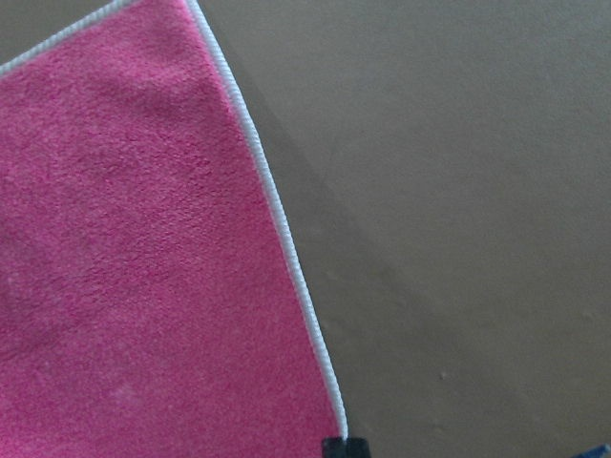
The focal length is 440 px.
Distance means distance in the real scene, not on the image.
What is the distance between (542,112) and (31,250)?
249mm

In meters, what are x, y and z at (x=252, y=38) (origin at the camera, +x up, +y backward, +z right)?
(0.090, -0.211, -0.026)

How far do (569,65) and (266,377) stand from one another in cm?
19.2

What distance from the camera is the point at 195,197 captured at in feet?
0.685

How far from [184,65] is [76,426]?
0.180 metres

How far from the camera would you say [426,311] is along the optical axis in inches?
7.93

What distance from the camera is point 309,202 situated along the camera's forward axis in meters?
0.208

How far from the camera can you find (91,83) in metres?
0.217

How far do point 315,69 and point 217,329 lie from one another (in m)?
0.130

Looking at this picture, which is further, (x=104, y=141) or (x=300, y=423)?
(x=104, y=141)

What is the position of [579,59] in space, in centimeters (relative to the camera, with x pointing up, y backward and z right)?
(7.3, -19.1, 11.9)

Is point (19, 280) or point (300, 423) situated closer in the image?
point (300, 423)

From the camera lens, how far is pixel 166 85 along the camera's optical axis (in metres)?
0.211

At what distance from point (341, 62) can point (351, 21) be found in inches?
0.76

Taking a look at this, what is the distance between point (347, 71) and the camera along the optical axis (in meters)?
0.205

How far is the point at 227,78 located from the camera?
0.210m

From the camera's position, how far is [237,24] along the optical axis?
21.2 centimetres

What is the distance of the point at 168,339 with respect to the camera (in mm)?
208

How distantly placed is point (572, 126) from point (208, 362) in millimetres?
193

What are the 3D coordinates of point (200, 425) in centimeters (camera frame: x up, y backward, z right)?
(-9.0, -20.2, -4.9)
